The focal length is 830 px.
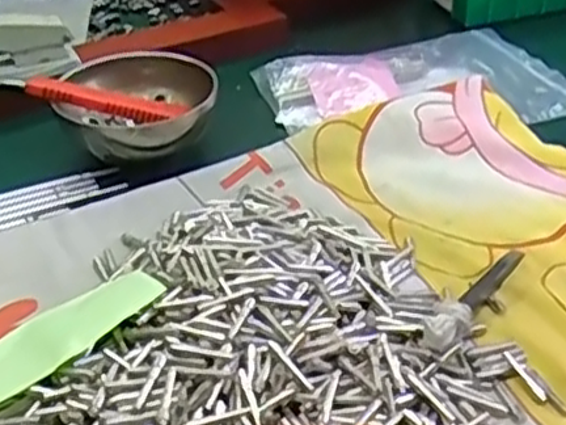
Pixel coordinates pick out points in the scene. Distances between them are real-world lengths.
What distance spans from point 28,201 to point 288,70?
0.730ft

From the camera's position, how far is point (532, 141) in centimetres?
56.2

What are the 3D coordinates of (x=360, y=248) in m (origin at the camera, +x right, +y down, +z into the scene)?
(0.044, 0.020, 0.471)

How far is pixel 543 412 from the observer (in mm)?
378

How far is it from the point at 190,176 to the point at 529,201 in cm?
21.5

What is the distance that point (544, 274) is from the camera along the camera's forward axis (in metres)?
0.46

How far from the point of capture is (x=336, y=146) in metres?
0.56

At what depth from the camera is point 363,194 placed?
528mm

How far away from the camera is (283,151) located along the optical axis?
552mm

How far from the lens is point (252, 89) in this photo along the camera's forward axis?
64.8 centimetres

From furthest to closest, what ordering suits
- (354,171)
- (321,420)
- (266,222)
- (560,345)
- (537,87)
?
(537,87), (354,171), (266,222), (560,345), (321,420)

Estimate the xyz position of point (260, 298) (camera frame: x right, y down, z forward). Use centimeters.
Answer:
(-1.1, 4.2, 40.7)

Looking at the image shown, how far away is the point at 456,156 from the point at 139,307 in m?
0.25

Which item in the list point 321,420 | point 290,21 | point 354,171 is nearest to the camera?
point 321,420

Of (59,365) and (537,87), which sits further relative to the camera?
(537,87)

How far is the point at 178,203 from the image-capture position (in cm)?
52.2

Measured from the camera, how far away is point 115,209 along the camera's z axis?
51.3cm

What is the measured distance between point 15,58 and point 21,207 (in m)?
0.15

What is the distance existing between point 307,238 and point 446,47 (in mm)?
292

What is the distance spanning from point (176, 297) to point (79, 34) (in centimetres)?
39.4

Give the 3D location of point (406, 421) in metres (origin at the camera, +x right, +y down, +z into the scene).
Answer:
(0.054, 0.091, 0.361)

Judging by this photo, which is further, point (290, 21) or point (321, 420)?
point (290, 21)
